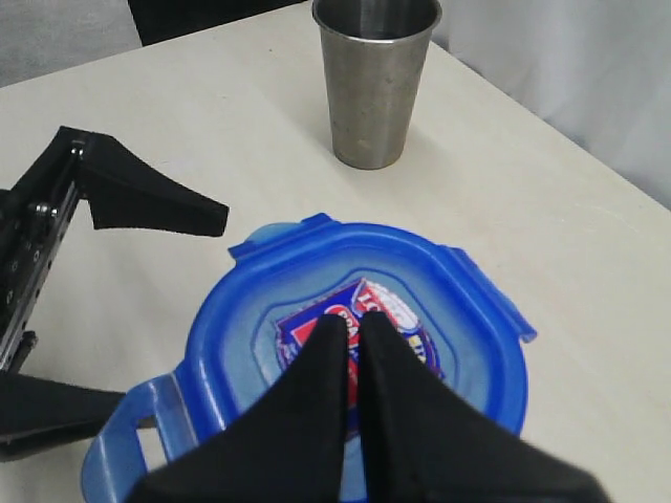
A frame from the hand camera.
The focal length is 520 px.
Input: I want to know how far the blue lid at (467, 351) is from the camera.
Output: 13.8 cm
Input: I want to know how far the point at (80, 226) is from the camera.
Output: 40.1 cm
Input: I want to know how far the point at (393, 288) is from the camera.
Output: 15.1 cm
Input: I want to know how far the steel cup at (375, 79) is from the camera.
Output: 37.4 cm
Input: I want to know how far the point at (68, 332) is from the camera.
Output: 34.1 cm
